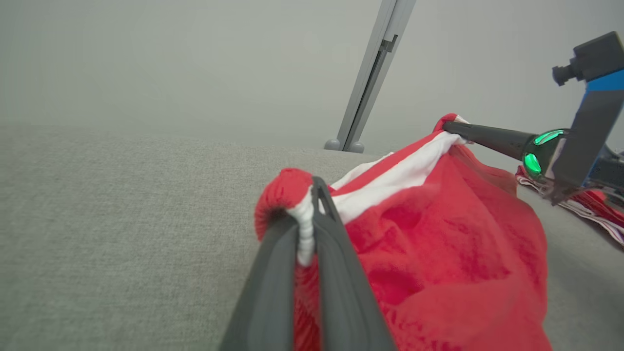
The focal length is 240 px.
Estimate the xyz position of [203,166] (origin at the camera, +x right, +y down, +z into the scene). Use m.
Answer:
(-0.102, -0.002, 0.227)

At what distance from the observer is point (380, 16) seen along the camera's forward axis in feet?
1.560

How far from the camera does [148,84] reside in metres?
0.483

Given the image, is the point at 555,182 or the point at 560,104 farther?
the point at 560,104

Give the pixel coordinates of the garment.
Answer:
[438,254]

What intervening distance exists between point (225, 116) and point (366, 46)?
34.7 centimetres

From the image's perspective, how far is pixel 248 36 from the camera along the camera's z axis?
1.508ft

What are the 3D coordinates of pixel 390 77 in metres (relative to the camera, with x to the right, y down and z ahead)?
(0.185, -0.213, 0.555)

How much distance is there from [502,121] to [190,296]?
86.0 centimetres

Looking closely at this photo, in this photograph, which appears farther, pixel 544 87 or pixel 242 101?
pixel 544 87

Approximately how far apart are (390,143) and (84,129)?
630mm

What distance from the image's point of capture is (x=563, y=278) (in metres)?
0.203

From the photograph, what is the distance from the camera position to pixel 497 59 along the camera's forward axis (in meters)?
0.566

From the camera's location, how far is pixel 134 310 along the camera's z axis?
11.6 centimetres

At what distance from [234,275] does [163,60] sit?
48.8 cm

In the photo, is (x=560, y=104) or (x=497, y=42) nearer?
(x=497, y=42)

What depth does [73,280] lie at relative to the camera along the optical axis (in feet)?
0.393

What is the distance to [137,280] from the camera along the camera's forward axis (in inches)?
5.03
